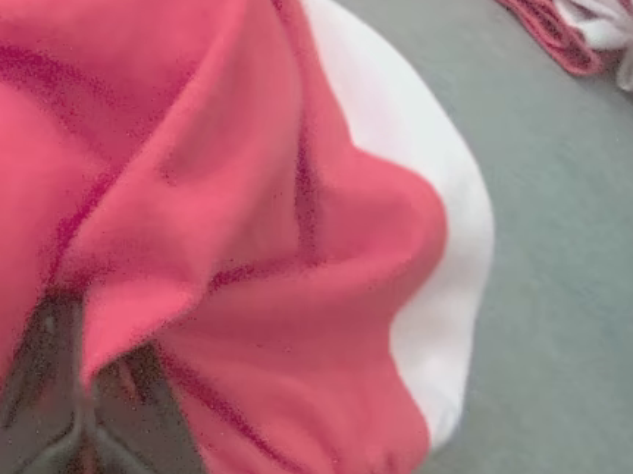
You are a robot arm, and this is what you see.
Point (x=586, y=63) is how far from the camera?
33.9 cm
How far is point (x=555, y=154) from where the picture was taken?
29.0 cm
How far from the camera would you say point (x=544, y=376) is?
22.1 cm
